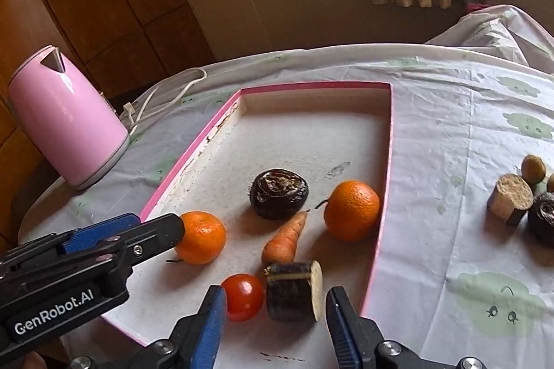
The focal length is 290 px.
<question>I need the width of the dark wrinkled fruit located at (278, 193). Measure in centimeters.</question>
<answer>4.3</answer>
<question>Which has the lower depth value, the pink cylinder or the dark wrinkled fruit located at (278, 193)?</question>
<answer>dark wrinkled fruit</answer>
